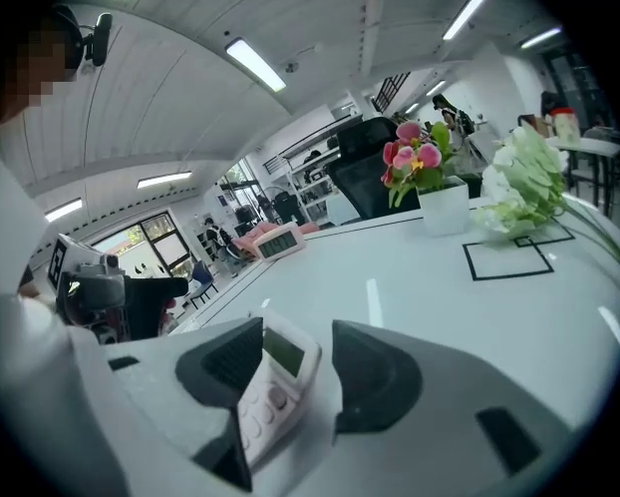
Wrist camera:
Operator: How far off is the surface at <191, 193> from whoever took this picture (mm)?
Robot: Around 3532 millimeters.
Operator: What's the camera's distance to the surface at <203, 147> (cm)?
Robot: Around 228.8 centimeters.
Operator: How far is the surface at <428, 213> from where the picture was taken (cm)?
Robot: Around 17.4 centimeters.
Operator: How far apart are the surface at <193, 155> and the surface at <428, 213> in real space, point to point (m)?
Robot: Around 3.771 meters.
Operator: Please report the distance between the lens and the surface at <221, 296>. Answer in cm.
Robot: Around 36.2 centimeters.
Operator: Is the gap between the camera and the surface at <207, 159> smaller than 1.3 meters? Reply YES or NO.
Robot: NO.
